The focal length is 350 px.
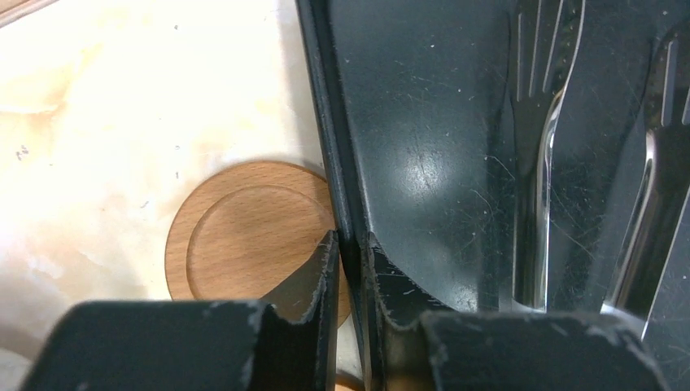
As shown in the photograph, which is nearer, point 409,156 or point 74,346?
point 74,346

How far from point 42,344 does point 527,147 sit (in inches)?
9.53

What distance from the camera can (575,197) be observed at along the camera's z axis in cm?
17.4

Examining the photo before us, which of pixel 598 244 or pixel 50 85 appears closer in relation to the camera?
pixel 50 85

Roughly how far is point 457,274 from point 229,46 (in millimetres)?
152

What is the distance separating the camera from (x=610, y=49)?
0.173 m

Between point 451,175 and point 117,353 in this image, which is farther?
point 451,175

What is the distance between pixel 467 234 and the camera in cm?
17.0

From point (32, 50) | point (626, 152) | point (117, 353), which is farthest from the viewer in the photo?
point (626, 152)

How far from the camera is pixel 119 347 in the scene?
0.032 metres

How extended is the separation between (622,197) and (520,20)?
10.2 cm

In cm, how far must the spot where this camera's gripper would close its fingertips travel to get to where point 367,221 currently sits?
2.0

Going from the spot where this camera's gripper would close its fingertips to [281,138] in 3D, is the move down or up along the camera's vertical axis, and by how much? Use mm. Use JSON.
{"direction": "up", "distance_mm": 46}

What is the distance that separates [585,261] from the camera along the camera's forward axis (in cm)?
17.5

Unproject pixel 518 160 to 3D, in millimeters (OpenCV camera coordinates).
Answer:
(82, -17, 171)

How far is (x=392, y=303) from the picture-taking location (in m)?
0.077

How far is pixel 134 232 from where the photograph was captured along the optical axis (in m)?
0.158

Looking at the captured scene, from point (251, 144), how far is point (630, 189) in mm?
189

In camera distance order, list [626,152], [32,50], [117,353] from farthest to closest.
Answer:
[626,152], [32,50], [117,353]

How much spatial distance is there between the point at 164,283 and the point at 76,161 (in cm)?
6.7

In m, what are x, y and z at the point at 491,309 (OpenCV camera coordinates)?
(0.068, 0.055, 0.171)

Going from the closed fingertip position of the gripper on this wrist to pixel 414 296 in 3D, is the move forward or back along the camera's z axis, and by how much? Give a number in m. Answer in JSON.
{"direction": "back", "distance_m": 0.066}

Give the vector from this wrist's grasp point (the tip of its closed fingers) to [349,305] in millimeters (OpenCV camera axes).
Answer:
(-1, 30, 9)

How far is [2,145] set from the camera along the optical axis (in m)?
0.153

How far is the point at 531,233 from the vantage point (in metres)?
0.172

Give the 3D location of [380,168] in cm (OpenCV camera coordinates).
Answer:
(1.4, -1.3, 16.7)

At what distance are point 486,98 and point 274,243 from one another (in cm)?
12.2
